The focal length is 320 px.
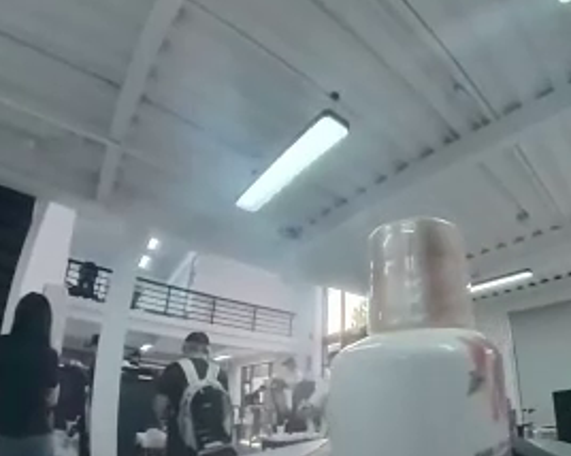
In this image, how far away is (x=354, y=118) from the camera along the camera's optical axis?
2.323 meters

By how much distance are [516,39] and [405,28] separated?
0.653m

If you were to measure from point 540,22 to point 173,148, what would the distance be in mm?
2773

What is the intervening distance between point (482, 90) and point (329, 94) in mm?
1029

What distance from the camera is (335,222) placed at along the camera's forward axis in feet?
10.733

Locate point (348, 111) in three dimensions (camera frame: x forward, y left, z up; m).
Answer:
(2.285, -0.402, 0.832)

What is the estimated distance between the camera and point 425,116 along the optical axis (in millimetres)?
2156

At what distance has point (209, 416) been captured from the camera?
208.1 centimetres

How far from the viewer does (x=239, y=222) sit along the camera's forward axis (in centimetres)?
388.3

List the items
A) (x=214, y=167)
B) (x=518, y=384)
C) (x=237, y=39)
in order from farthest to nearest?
(x=518, y=384), (x=214, y=167), (x=237, y=39)

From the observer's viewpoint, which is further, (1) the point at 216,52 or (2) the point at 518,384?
(2) the point at 518,384

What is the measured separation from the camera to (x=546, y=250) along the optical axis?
307.8cm

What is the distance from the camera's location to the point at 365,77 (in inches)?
79.20

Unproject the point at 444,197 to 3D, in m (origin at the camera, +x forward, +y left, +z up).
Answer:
(2.969, -1.533, 0.352)

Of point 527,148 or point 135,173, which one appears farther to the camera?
point 135,173

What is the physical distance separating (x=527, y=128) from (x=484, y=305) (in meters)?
4.581

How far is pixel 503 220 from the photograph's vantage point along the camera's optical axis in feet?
10.223

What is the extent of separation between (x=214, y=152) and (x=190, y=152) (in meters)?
0.207

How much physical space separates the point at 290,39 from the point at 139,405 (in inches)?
117.59

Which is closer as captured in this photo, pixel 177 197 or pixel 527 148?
pixel 527 148

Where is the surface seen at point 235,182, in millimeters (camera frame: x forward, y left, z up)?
(3215, 466, 421)

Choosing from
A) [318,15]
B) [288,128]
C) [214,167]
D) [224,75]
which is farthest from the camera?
[214,167]

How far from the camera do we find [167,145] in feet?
9.389
